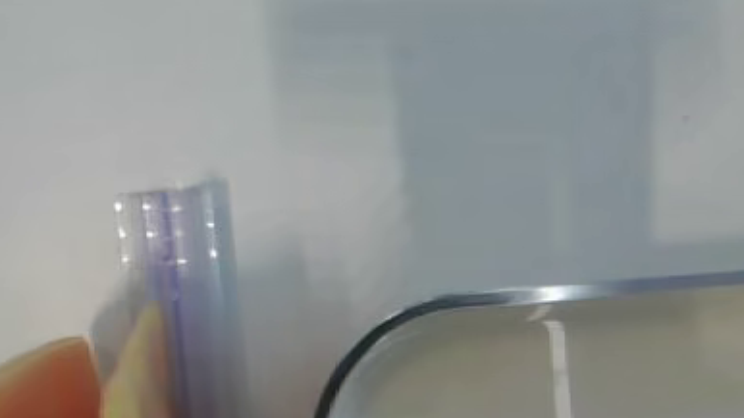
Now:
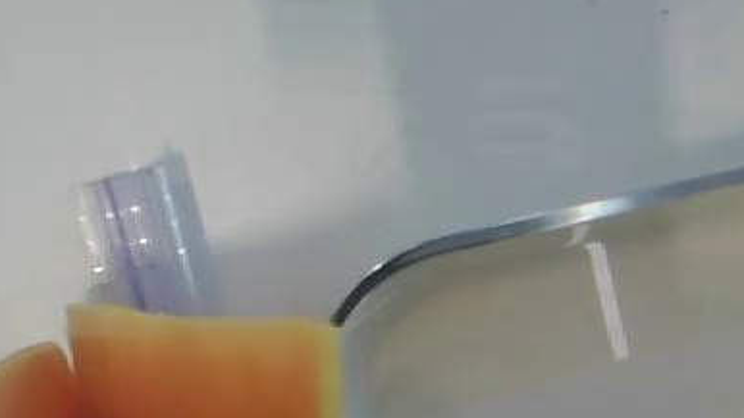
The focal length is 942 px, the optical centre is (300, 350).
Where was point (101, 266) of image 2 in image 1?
[134, 274]
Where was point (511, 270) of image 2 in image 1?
[504, 332]
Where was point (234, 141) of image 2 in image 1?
[275, 179]
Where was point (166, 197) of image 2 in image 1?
[206, 220]
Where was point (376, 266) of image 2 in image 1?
[386, 311]
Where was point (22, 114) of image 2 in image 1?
[86, 125]
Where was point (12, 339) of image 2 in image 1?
[39, 329]
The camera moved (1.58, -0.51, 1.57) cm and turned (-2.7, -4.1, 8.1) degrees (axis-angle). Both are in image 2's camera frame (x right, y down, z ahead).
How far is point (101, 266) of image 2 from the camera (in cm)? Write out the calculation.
Same point in image 1: (134, 274)
Lens distortion: small
Without the rotation = (134, 274) rotated by (2.7, 4.1, -8.1) degrees = (190, 250)
Shift in x = 190 - 101 = 89 px
Pixels from centre = 190 - 300 = -110 px
Depth = (focal length × move right - pixels from centre × move ahead) / shift = (942 × 1.58 - (-110) × 1.57) / 89 = (1488.36 - (-172.7)) / 89 = 1661.06 / 89 = 18.7 cm
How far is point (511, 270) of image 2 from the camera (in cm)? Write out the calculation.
Same point in image 1: (504, 332)
Lens distortion: small
Without the rotation = (504, 332) rotated by (2.7, 4.1, -8.1) degrees = (568, 253)
Shift in x = 568 - 511 = 57 px
Pixels from centre = 568 - 300 = 268 px
Depth = (focal length × move right - pixels from centre × move ahead) / shift = (942 × 1.58 - 268 × 1.57) / 57 = (1488.36 - 420.76) / 57 = 1067.6 / 57 = 18.7 cm
